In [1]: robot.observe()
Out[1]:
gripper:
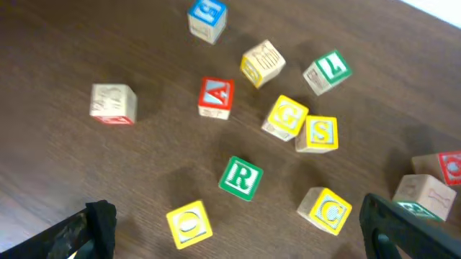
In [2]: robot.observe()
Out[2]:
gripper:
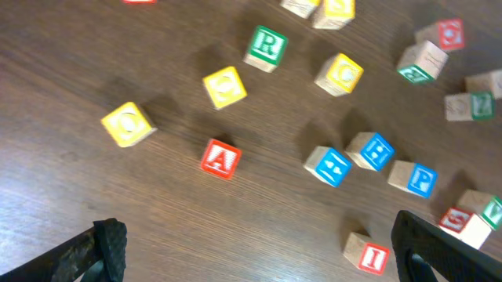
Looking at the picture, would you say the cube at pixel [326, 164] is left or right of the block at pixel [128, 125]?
right
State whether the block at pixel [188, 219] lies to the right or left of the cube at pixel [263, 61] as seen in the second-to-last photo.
left
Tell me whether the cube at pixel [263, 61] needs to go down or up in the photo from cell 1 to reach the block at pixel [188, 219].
down
